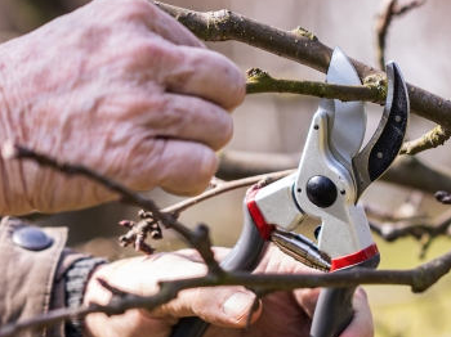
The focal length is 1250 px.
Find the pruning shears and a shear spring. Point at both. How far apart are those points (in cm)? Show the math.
Pruning shears: pixel (335, 232), depth ≈ 55.0 cm
Shear spring: pixel (302, 250), depth ≈ 55.6 cm
Offset across the image ≈ 1.7 cm
Depth offset = 55.6 - 55.0 = 0.6 cm
Straight-line distance = √(offset across the image² + depth offset²) = √(1.7² + 0.6²) = 1.8 cm
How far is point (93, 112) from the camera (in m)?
0.467
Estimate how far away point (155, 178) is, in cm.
47.7
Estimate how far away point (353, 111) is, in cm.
55.0
